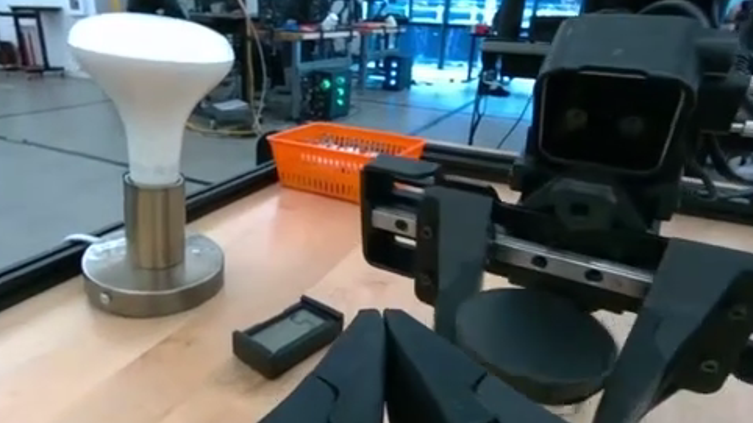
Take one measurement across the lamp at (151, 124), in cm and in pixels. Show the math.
True size ≈ 18.1 cm
Endpoints: (151, 16), (151, 316)
Apparent size = 316 - 16 = 300 px
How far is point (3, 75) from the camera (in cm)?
528.8
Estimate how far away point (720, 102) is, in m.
0.17
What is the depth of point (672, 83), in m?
0.16
